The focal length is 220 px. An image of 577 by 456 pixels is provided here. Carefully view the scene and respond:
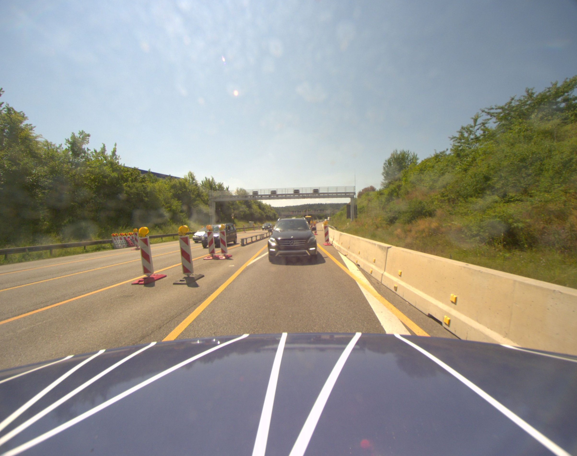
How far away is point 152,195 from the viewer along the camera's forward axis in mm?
31722

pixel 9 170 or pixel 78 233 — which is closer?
pixel 9 170

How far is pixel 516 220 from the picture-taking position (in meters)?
7.66

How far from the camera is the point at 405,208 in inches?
597

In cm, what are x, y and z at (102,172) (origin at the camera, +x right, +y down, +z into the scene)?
(-1965, -583, 2257)

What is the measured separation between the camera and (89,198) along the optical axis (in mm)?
22388

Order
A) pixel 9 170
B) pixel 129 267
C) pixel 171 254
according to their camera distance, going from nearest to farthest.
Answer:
pixel 129 267 < pixel 171 254 < pixel 9 170

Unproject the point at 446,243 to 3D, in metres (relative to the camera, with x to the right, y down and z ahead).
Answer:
(7.24, 0.72, 10.17)

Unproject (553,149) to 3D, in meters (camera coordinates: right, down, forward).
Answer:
(10.83, -3.23, 9.05)

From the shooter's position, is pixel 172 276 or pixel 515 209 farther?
pixel 515 209

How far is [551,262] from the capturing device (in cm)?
599

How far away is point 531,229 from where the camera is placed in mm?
7175

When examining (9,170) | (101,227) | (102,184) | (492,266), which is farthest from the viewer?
(102,184)

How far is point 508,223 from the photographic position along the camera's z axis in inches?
306

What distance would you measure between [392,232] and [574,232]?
912 cm

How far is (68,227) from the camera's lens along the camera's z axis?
18527mm

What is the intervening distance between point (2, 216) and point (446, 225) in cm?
2829

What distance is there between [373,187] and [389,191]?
177 ft

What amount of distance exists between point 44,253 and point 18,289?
31.2 feet

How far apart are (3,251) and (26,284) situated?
775 cm

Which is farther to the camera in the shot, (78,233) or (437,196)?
(78,233)

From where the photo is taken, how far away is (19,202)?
53.8 feet

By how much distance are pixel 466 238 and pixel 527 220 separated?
2099mm
